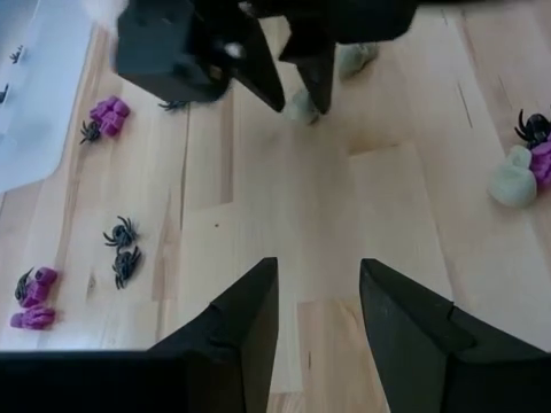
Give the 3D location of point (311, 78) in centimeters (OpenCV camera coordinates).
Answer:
(2.2, -7.7, 22.4)

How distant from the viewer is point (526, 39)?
231 millimetres

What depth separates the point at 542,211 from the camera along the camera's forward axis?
7.42 inches

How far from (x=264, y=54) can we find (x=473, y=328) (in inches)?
9.22

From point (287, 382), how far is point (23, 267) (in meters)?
0.27

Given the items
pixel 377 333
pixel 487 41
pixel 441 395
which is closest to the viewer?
pixel 441 395

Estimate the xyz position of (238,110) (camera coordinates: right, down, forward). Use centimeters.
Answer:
(-3.0, -7.9, 30.8)

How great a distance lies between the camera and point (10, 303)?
0.32 meters

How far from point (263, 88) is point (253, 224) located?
9.4 centimetres

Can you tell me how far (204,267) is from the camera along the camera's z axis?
259mm

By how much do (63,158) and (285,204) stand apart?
0.26 metres

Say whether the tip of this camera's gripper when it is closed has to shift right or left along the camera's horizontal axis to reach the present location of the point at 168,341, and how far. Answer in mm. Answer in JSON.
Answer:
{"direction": "left", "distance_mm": 31}

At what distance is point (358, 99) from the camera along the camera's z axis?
26.4 centimetres

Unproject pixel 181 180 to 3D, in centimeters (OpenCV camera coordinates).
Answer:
(-7.5, -2.1, 30.1)

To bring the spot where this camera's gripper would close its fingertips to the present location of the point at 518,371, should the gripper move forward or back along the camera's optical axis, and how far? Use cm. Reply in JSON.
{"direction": "back", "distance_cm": 6.6}

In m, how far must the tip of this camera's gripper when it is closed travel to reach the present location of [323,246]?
0.12

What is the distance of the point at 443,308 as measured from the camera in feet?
0.24

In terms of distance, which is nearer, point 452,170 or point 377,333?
point 377,333

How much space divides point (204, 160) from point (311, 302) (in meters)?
0.15

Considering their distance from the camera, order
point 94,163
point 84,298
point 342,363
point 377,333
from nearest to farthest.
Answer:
point 377,333 < point 342,363 < point 84,298 < point 94,163

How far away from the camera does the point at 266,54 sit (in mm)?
259

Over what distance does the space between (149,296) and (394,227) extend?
0.578ft

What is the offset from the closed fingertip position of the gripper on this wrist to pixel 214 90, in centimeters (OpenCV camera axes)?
(-4.0, -7.0, 5.1)

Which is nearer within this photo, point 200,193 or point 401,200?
point 401,200

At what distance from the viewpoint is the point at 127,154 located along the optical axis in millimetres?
341

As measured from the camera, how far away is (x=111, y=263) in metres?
0.30

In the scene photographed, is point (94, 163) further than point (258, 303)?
Yes
